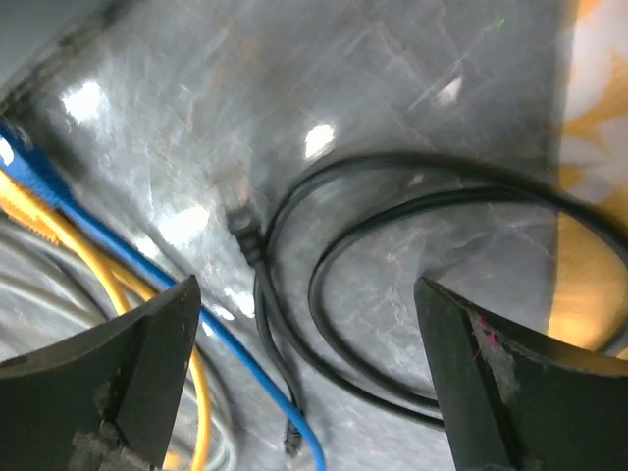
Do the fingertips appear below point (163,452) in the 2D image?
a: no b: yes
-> a
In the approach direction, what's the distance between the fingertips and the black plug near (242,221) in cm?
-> 2.3 cm
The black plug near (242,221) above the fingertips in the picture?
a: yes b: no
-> a
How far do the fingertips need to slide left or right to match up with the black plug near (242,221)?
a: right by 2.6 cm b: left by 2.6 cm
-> b
